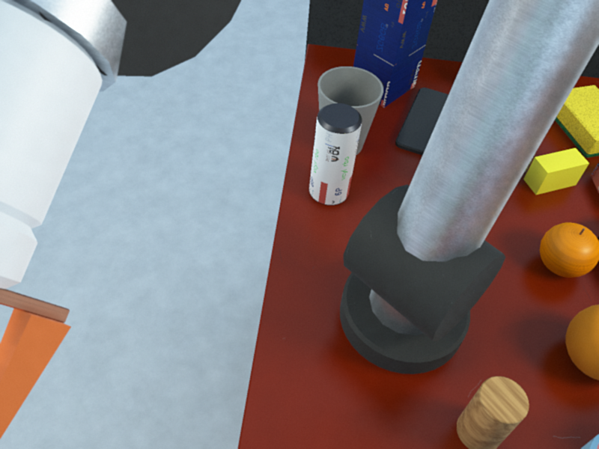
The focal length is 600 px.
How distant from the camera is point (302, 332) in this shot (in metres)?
0.67

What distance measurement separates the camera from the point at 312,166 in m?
0.76

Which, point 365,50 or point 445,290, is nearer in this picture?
point 445,290

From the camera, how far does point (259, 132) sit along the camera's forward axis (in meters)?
2.14

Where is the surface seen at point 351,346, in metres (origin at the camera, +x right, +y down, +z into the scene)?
(0.057, 0.135, 0.659)

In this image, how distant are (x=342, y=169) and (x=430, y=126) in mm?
226

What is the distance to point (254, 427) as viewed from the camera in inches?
23.42

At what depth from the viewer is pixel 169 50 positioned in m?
0.27

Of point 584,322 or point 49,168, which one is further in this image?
point 584,322

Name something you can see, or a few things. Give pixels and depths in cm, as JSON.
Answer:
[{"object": "sponge", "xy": [582, 119], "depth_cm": 87.9}, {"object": "block", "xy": [555, 170], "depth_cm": 79.6}, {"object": "can", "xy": [334, 153], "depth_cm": 71.2}, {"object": "cylinder", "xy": [492, 413], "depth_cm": 53.6}]

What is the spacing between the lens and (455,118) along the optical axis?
0.47 metres

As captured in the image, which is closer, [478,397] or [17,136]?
[17,136]

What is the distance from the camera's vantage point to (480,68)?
439 mm

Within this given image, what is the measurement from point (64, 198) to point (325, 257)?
1394 millimetres

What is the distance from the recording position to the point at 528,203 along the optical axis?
81.4 cm

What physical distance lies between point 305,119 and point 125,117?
1.42m

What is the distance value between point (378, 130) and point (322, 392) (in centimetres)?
42.5

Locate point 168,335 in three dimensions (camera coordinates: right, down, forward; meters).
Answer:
(-0.354, 0.299, 1.604)
